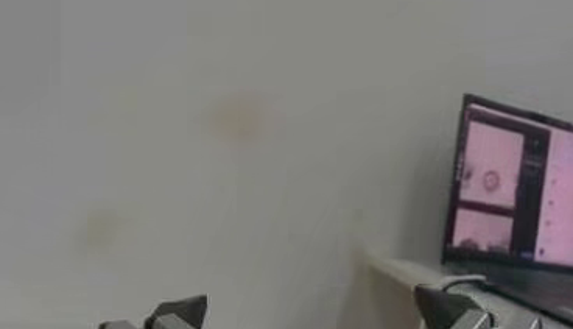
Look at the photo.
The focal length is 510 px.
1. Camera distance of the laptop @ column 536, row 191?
Looks like 31.9 in.
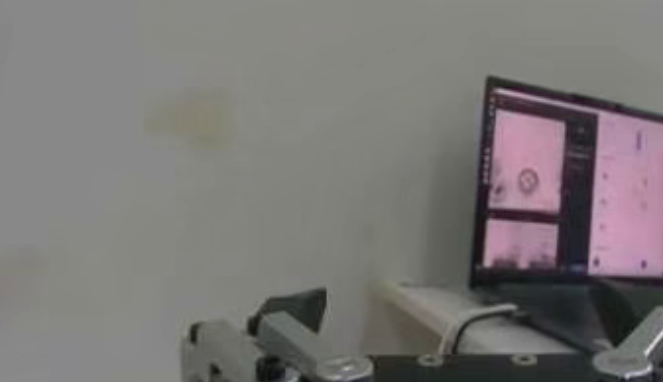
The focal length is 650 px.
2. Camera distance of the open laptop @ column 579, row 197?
Looks like 31.7 in.
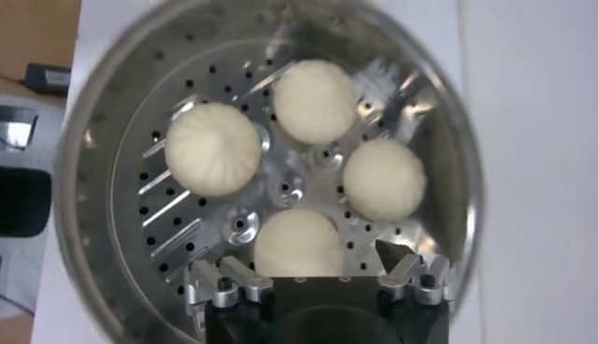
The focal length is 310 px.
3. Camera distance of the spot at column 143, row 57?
Looks like 8.8 in.
